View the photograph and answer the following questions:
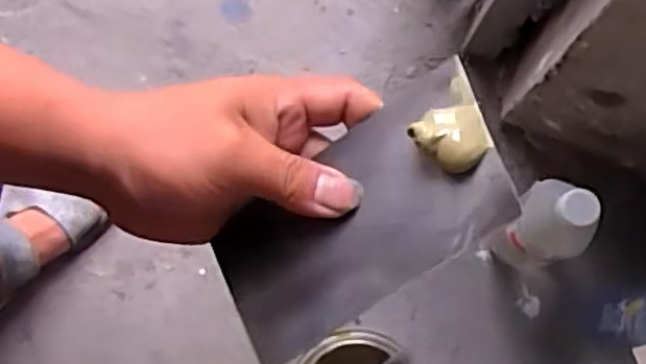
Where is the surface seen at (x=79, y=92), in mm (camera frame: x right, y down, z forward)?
(-103, -38, 318)

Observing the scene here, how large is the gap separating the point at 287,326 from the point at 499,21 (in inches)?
21.90

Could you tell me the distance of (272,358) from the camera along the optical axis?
319 mm

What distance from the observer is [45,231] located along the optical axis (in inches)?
30.01

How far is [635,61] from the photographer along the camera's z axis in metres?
0.61

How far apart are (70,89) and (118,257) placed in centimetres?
52.6

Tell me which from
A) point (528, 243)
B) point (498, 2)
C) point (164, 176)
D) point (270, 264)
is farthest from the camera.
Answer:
point (498, 2)

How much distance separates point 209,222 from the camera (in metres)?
0.33

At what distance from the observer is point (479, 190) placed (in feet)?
0.99

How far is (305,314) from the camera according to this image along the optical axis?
0.32 m

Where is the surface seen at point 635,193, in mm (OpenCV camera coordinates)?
(332, 12, 817)

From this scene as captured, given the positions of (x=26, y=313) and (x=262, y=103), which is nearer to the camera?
(x=262, y=103)

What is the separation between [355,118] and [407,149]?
0.093ft

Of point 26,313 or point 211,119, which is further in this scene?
point 26,313

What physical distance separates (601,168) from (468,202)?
58.2 centimetres

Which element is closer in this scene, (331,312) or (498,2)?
(331,312)

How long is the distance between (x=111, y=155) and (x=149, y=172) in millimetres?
19

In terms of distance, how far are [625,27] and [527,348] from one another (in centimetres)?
38.6

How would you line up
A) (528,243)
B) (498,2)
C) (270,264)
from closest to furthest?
(270,264)
(528,243)
(498,2)

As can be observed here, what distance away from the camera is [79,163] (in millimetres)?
318

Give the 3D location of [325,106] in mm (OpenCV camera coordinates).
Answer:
(1, -33, 330)

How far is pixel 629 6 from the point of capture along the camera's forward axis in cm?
54.8

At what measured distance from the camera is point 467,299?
0.84 m
